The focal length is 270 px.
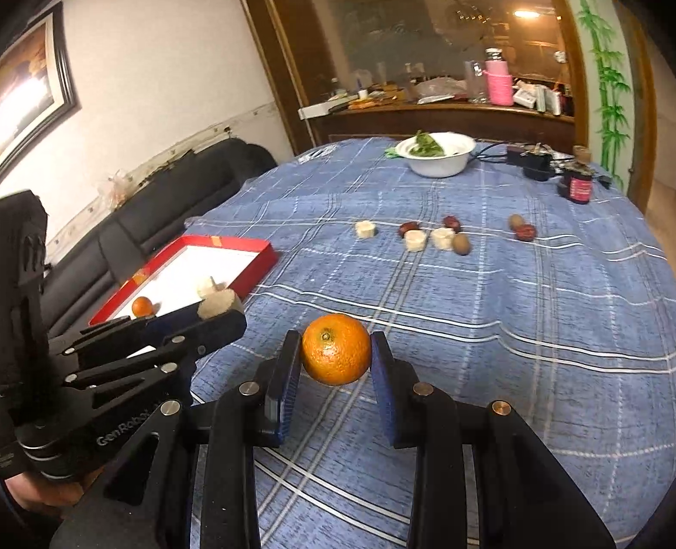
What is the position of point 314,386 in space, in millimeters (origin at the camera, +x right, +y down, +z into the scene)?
(-18, 87, 193)

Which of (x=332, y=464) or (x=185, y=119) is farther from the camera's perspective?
(x=185, y=119)

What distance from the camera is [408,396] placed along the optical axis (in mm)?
73

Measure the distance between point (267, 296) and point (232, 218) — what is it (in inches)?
11.62

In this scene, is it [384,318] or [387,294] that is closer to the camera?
[384,318]

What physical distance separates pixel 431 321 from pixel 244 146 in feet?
4.68

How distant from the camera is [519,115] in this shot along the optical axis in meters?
0.52

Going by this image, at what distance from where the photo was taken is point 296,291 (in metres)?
0.28

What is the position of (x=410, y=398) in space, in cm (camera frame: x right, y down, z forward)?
(2.2, 3.7, 7.2)

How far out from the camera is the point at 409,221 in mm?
334

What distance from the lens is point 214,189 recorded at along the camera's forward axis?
122.1 centimetres

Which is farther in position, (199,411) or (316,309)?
(316,309)

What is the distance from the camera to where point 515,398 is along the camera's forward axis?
0.14 m

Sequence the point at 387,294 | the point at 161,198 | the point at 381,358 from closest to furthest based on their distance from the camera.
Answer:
1. the point at 381,358
2. the point at 387,294
3. the point at 161,198

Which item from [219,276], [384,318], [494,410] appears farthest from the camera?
[219,276]

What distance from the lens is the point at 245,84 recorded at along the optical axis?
4.265ft

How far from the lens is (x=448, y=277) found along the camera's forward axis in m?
0.24

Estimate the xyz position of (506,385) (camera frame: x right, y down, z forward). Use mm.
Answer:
(120, 78, 147)

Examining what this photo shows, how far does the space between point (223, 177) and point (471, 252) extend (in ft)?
4.34

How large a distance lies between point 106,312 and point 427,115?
99.2 centimetres

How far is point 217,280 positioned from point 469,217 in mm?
352

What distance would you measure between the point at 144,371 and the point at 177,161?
1511 millimetres

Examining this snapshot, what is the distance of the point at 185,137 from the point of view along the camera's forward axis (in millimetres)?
1193
